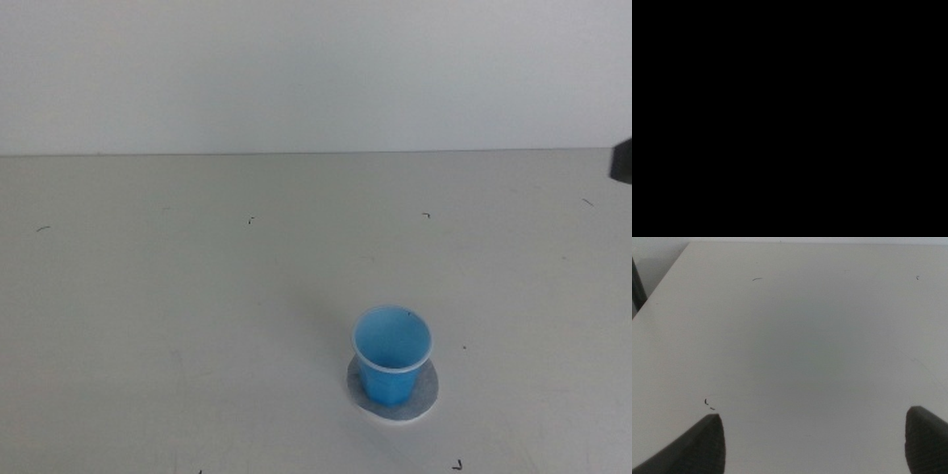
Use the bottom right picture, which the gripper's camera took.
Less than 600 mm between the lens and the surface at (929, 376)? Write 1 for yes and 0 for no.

1

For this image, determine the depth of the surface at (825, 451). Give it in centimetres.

23.9 cm, roughly.

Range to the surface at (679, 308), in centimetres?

That's 41.4 cm.

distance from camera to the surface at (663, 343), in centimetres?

It's 35.5 cm away.

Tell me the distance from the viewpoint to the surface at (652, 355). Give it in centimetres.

Its depth is about 34.0 cm.

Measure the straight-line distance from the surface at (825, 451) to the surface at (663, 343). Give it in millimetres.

About 228 mm, straight-line.

